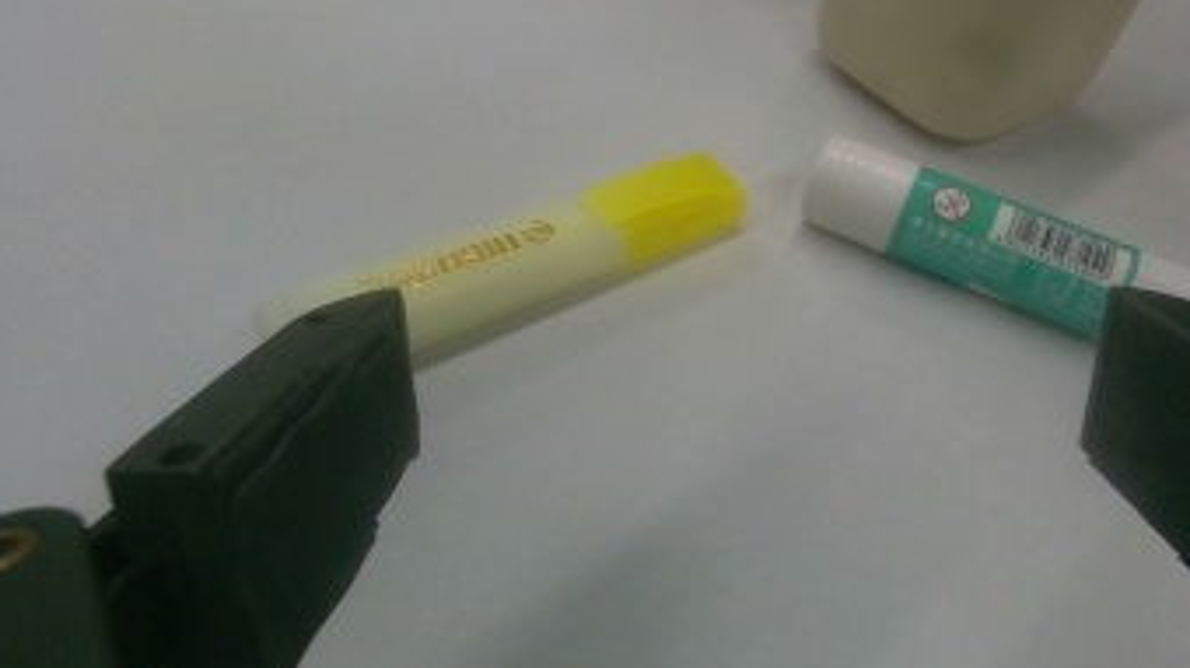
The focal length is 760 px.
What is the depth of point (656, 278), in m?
0.20
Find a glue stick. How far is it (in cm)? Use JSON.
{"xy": [985, 232], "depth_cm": 19.0}
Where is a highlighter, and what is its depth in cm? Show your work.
Pixel: (530, 260)
Edges: (499, 229), (531, 318)
Apparent size = √((531 − 499)² + (318 − 229)²) = 95 px
True size ≈ 2.3 cm
Depth = focal length × true size / apparent size = 760 × 2.3 / 95 = 18.4 cm
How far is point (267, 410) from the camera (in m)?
0.07
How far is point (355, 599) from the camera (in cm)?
13.7
